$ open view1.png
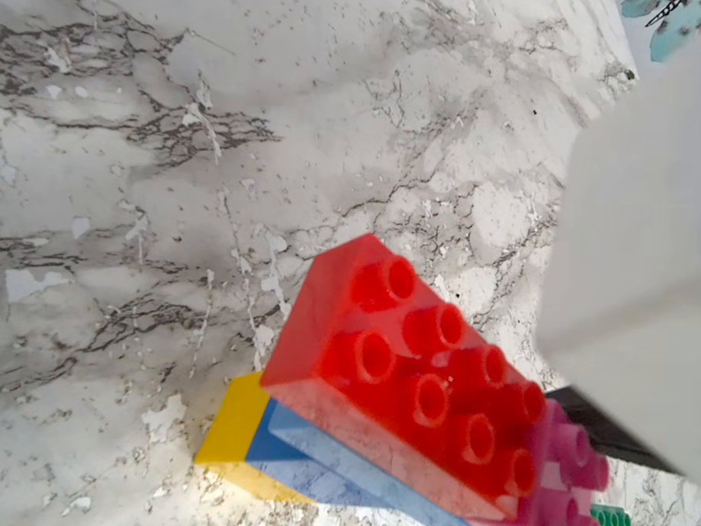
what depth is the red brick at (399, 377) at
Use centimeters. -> about 10.1 cm
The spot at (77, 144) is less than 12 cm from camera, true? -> no
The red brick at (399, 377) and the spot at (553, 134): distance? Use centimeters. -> about 38.6 cm
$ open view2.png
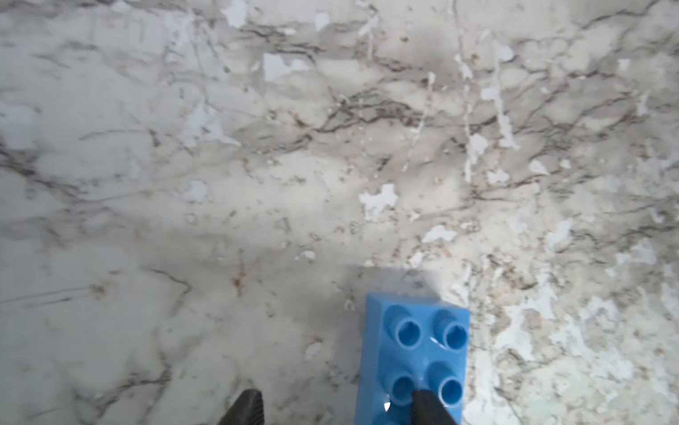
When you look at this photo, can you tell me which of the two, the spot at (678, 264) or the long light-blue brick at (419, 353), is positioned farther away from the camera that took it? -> the spot at (678, 264)
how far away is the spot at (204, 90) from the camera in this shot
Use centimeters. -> about 11.2 cm
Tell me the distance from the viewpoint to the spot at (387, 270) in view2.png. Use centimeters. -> about 11.9 cm
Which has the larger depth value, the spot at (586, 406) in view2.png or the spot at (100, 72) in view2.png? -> the spot at (586, 406) in view2.png
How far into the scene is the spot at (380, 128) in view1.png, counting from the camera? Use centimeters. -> about 29.7 cm
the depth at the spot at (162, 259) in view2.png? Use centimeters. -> about 10.4 cm
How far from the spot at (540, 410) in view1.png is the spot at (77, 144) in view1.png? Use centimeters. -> about 17.5 cm
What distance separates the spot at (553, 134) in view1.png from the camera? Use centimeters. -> about 43.0 cm
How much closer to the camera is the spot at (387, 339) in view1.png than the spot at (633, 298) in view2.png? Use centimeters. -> 3.9 cm
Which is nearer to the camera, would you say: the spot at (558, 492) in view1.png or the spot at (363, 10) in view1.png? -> the spot at (558, 492) in view1.png
